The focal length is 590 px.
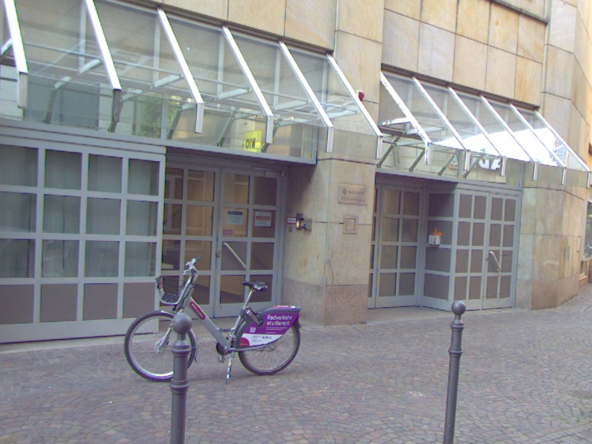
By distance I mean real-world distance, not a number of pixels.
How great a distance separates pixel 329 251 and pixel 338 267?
30cm

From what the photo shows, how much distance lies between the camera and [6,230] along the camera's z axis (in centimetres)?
646

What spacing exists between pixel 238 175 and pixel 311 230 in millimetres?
2805

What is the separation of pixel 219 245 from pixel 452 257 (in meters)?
4.52

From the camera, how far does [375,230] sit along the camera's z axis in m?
10.7

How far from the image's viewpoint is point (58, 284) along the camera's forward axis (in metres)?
6.81

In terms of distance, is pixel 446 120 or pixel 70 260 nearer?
pixel 70 260

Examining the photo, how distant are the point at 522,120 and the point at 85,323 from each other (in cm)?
824

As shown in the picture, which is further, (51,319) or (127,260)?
(127,260)

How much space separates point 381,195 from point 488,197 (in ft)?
6.87

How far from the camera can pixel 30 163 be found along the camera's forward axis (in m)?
6.68

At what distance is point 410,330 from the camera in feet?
28.0

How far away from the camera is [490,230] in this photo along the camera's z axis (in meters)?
11.5

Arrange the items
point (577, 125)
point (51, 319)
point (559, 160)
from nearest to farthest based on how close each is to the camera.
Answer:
1. point (51, 319)
2. point (559, 160)
3. point (577, 125)

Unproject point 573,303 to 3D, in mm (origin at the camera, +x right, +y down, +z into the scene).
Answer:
(5816, 1636, 12252)

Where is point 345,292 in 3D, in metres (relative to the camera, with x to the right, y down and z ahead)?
(0.76, 1.02, 8.88)

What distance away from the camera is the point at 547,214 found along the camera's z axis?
11913 millimetres

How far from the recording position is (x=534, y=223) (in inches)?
461

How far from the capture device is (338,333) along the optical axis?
8.31 metres

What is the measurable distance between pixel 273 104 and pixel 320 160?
3.57ft

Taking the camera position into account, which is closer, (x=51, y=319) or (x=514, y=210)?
(x=51, y=319)

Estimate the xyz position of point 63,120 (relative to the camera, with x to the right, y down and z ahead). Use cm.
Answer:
(-264, -111, 679)

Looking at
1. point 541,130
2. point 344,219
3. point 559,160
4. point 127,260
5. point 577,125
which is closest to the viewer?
point 127,260
